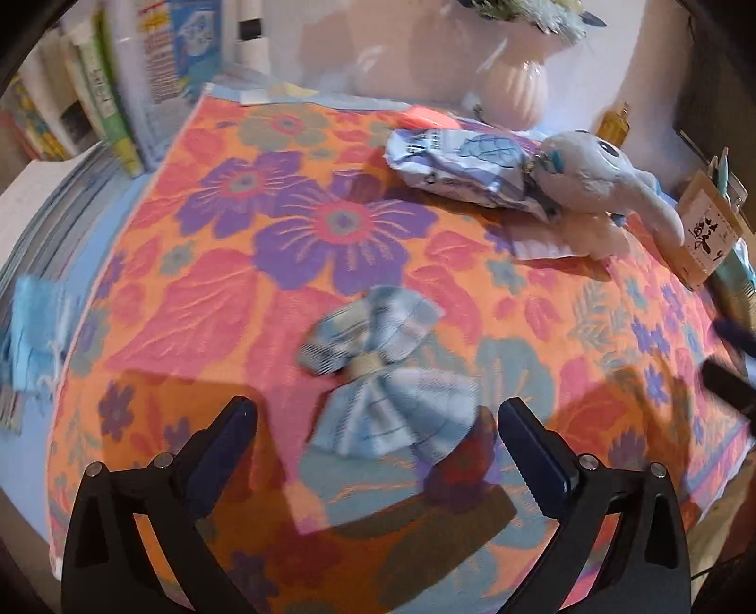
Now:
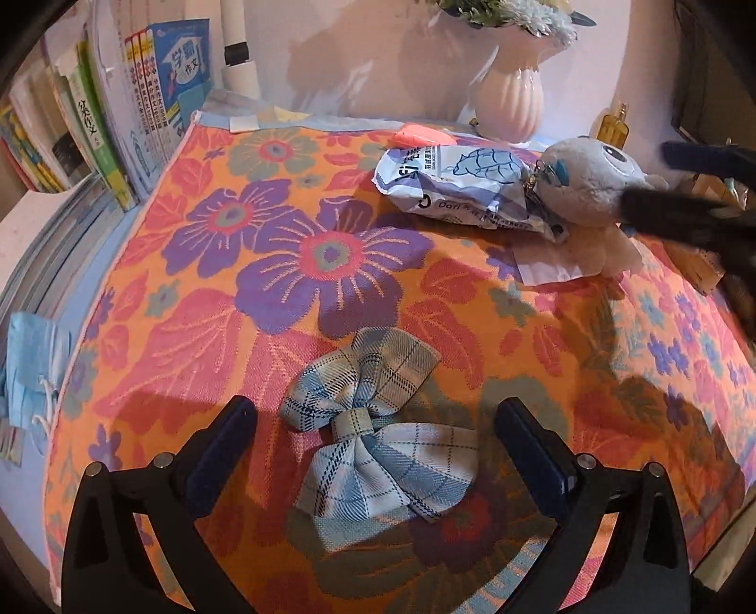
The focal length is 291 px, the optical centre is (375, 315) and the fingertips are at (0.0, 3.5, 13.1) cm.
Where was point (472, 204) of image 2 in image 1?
[474, 183]
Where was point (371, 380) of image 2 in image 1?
[381, 329]
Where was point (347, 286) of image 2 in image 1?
[357, 250]
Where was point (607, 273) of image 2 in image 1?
[595, 256]
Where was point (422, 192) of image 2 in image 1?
[429, 169]
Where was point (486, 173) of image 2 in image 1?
[488, 156]
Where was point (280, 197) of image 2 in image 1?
[293, 167]
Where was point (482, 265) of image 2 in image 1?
[480, 239]
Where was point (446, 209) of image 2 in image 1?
[450, 186]
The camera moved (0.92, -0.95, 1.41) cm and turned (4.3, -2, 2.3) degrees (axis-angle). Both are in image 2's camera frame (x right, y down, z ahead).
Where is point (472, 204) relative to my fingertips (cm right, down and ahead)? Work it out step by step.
In image 1: (474, 183)
Lens distortion: too large to triangulate
Depth ≈ 15.1 cm
Right of the camera ≈ 5.5 cm
Down from the camera ≈ -6.3 cm
From the fingertips = (right, down, depth) − fingertips = (5.5, -6.3, 15.1) − (0.0, 3.5, 13.1) = (5.5, -9.8, 2.0) cm
Between the fingers? no
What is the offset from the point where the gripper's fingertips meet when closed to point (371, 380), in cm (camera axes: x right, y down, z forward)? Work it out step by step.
In image 1: (381, 329)
Lens distortion: small
With the camera's turn undone = (381, 329) rotated by (-4.3, 2, -2.3) degrees = (392, 351)
Disparity in y = 351 − 380 = -29 px
Pixels from centre = 351 − 315 = 36 px
Depth = (focal length × move down − pixels from centre × move ahead) ÷ disparity = (291 × (-0.95) − 36 × 1.41) ÷ (-29) = (-276.45 − 50.76) ÷ (-29) = -327.21 ÷ (-29) = 11.3 cm
Right of the camera = (x − centre x) × depth ÷ focal length = (371 − 375) × 11.3 ÷ 291 = -0.2 cm
Down from the camera = (y − centre y) × depth ÷ focal length = (380 − 315) × 11.3 ÷ 291 = 2.5 cm
From the fingertips = (right, down, depth) − fingertips = (-0.2, 2.5, 11.3) − (0.0, 3.5, 13.1) = (-0.2, -1.0, -1.8) cm
Between the fingers? maybe
